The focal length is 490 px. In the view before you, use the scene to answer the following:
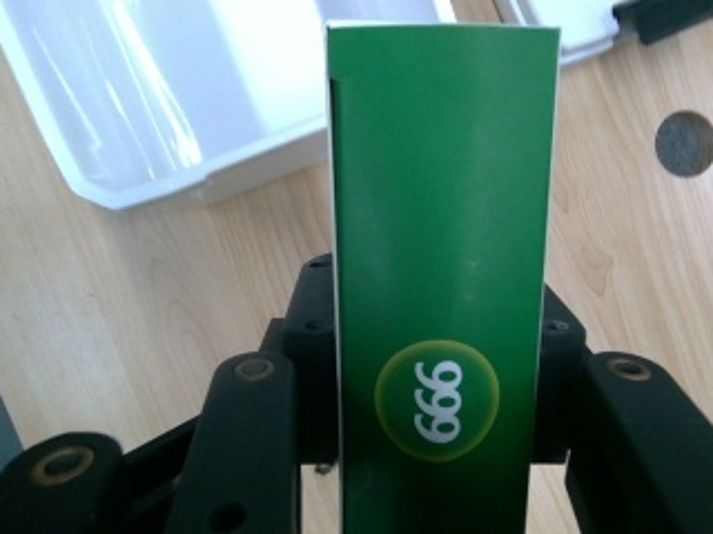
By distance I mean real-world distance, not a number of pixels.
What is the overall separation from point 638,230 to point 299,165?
0.817 ft

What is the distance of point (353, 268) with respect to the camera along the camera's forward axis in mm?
68

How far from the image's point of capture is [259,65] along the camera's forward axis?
0.326 m

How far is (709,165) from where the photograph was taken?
349 millimetres

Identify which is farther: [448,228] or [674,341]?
[674,341]

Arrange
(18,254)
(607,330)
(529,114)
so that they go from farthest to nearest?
(607,330) → (18,254) → (529,114)

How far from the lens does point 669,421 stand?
6.0 cm

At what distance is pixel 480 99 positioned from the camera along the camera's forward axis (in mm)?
62

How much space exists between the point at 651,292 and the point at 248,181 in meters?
0.298

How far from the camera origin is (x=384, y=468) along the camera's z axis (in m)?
0.075

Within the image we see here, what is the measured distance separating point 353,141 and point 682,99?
15.16 inches

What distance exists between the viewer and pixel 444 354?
7.0 centimetres

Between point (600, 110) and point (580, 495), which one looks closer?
point (580, 495)

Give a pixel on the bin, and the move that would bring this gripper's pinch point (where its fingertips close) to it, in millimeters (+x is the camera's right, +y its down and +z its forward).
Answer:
(170,90), offset (-135, -124, 211)

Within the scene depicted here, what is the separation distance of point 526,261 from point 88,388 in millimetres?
343

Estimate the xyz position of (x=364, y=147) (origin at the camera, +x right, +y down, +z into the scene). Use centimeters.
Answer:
(0.1, -1.6, 6.4)

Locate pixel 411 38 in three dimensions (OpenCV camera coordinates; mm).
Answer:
(7, -29, 60)

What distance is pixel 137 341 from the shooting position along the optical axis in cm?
33.0

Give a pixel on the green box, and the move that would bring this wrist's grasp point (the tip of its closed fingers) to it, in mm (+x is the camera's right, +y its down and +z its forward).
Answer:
(442, 268), offset (-1, -6, -45)
